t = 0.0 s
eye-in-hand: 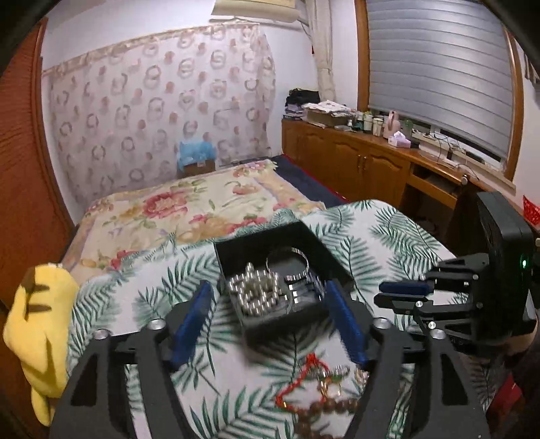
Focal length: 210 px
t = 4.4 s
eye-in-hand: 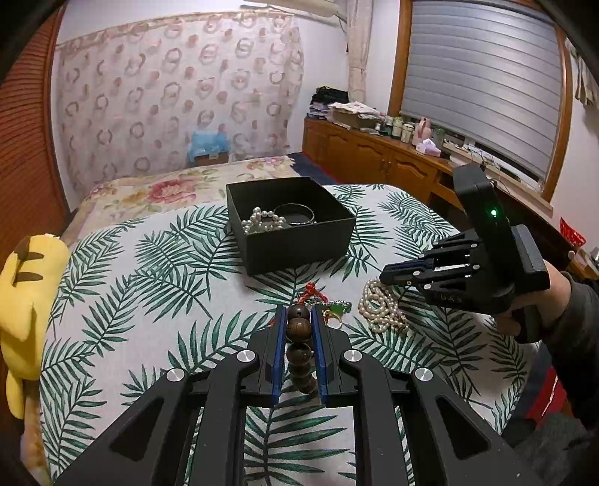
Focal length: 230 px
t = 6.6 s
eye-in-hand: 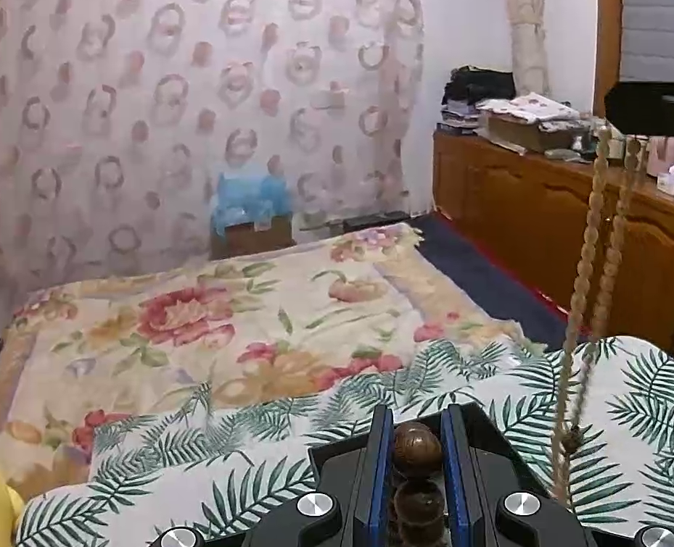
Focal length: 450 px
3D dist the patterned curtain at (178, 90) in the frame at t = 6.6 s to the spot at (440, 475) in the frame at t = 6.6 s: 202.0 cm
